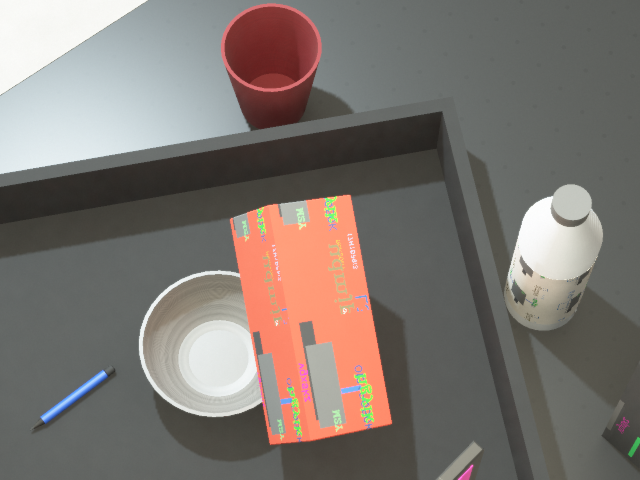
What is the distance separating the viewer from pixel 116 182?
152.9cm

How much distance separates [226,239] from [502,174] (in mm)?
251

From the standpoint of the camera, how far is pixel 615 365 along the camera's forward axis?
1515 millimetres

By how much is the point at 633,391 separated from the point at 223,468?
1.124ft

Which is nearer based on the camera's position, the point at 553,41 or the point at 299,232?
the point at 299,232

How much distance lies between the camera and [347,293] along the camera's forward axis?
4.670 ft

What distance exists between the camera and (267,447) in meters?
1.482

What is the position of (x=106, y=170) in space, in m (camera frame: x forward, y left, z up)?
(1.505, 0.179, 0.058)

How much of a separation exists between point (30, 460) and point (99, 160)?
0.255 metres

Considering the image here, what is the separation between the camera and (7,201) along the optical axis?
4.994 ft

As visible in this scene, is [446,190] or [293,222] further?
[446,190]

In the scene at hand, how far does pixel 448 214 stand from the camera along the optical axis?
1566 millimetres

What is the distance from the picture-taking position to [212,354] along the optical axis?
59.42 inches

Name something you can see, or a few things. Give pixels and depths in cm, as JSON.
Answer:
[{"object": "cup", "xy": [271, 62], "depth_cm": 160.5}, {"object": "box", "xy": [310, 320], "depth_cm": 140.3}]

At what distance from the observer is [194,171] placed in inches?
60.60

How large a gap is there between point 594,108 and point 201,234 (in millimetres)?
371

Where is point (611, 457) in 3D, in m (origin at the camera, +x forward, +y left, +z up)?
(1.483, -0.241, -0.180)

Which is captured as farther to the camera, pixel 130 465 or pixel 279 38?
pixel 279 38
